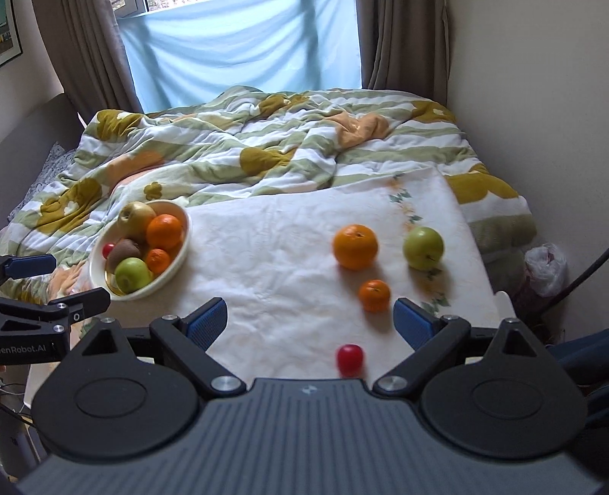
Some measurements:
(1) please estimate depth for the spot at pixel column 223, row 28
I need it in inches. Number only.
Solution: 45.0
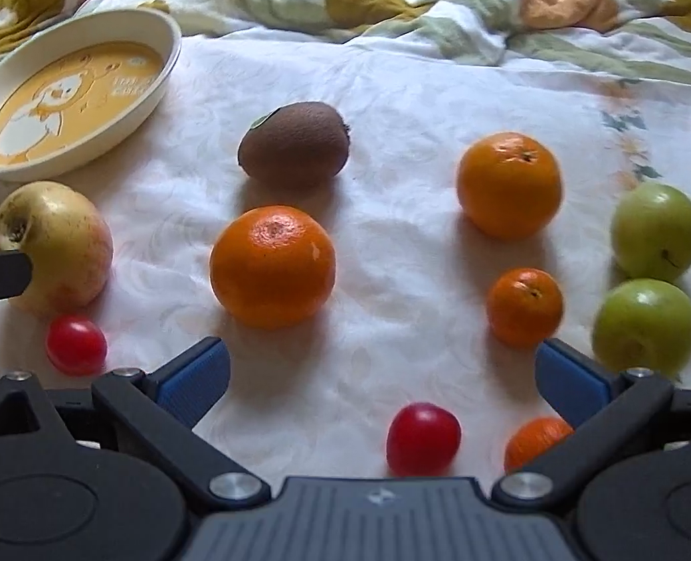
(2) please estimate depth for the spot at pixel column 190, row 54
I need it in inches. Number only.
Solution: 13.9
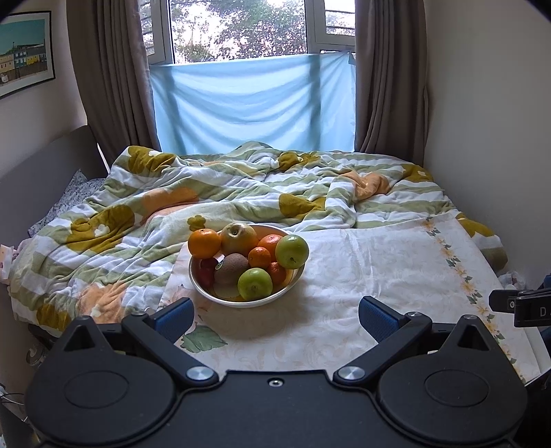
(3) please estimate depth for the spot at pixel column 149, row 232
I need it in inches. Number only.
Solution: 33.3
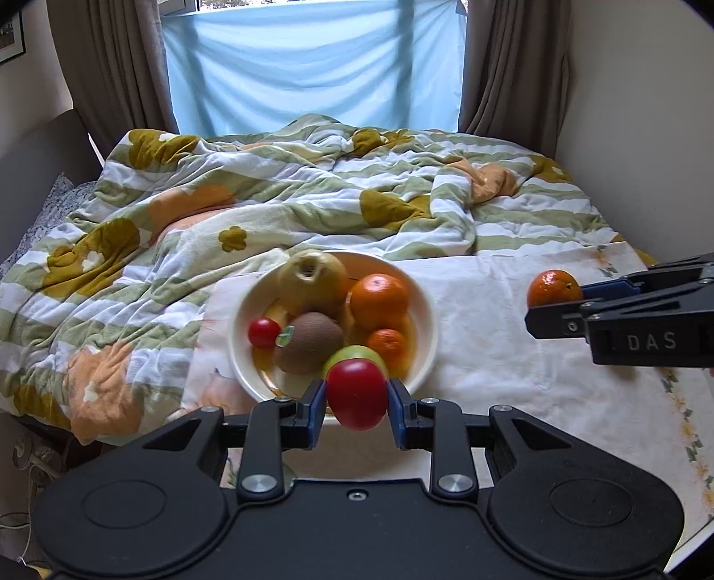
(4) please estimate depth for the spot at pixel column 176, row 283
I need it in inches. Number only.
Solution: 24.7
